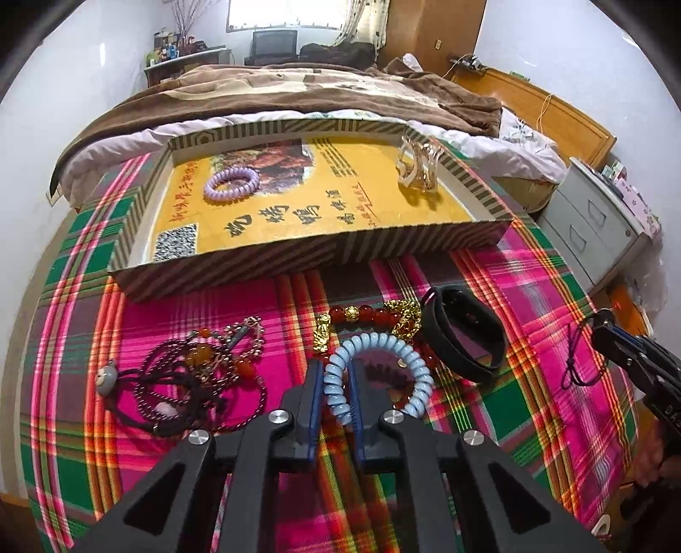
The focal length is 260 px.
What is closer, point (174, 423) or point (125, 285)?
point (174, 423)

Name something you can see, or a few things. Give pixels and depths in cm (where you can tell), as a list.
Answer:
- blue coil bracelet (383, 353)
- red-and-gold bead bracelet (362, 317)
- purple coil (231, 181): 22.4 cm
- box (298, 263): 16.5 cm
- black band (464, 336)
- pale blue coil band (379, 374)

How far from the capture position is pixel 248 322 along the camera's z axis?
5.48 inches

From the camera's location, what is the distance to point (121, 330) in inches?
5.11

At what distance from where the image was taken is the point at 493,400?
13.5 cm

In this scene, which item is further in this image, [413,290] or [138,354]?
[413,290]

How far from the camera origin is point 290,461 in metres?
0.07

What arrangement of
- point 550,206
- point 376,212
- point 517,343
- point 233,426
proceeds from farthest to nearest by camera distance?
point 550,206, point 376,212, point 517,343, point 233,426

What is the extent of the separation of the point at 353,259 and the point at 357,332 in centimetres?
5.3

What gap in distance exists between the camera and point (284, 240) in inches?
5.56

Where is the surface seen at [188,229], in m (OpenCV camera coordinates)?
(-0.121, -0.056, 0.183)

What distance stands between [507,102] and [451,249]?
180.3cm

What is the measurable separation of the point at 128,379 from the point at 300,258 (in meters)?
0.13

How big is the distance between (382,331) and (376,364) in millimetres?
23

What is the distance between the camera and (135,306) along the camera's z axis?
141 millimetres

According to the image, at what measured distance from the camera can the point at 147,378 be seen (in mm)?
105

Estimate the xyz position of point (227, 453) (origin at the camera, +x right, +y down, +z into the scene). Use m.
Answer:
(-0.034, 0.048, 0.065)

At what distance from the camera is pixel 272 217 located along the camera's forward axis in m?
0.20
